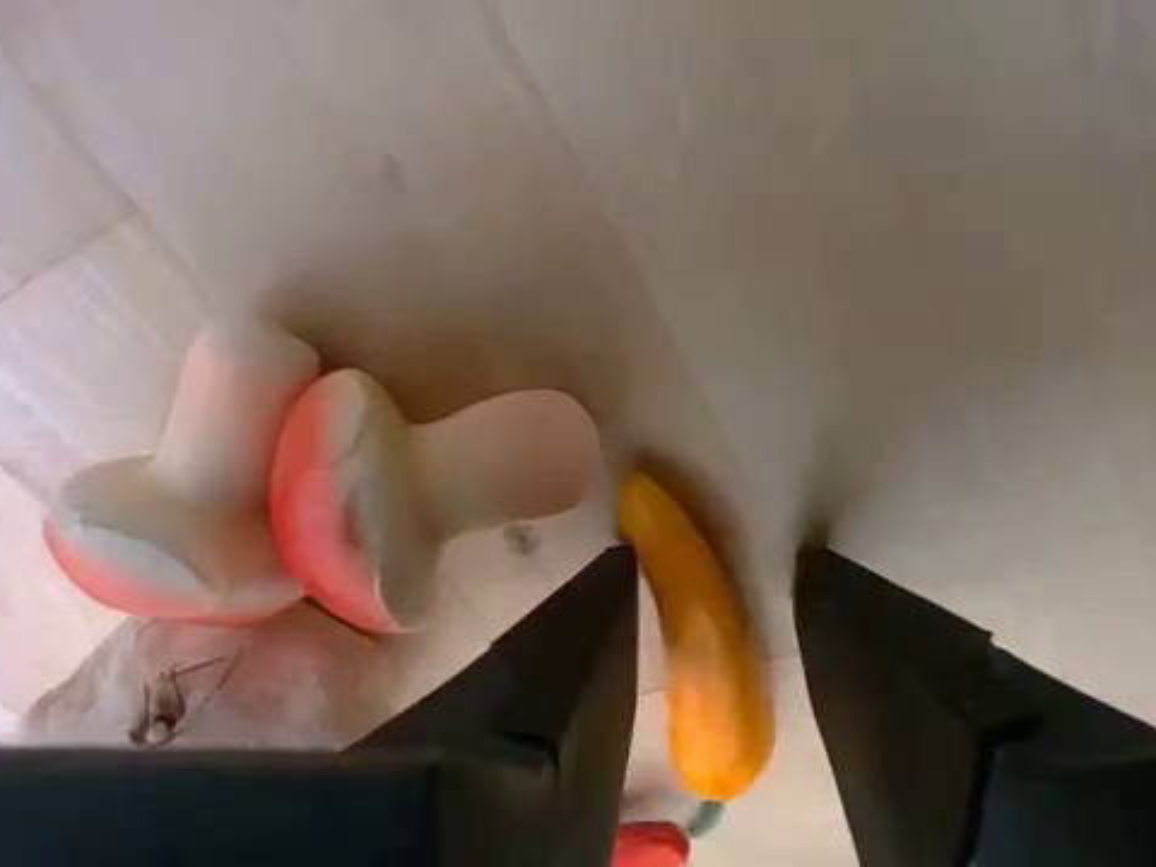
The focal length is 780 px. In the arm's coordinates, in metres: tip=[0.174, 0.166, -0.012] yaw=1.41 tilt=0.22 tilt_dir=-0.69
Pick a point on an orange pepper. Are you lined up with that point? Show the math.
Orange pepper: at (694, 639)
Spot straight below the gripper: (735, 577)
Gap right in the image ≈ -0.005 m
Gap up in the image ≈ -0.002 m
Image right, in the arm's axes = (cos(yaw), sin(yaw)) = (cos(1.41), sin(1.41)) = (0.160, 0.987)
Image up, in the arm's axes = (-sin(yaw), cos(yaw)) = (-0.987, 0.160)
Move = gap right · image right + gap up · image up = -0.005 · (0.160, 0.987) + (-0.002) · (-0.987, 0.160) = (0.001, -0.005) m
Goal = tip + move = (0.174, 0.166) + (0.001, -0.005) = (0.175, 0.161) m
Distance to move = √(0.001² + (-0.005)²) = 0.005 m
Lined up (within 0.02 m)? 0.005 < 0.02, so yes
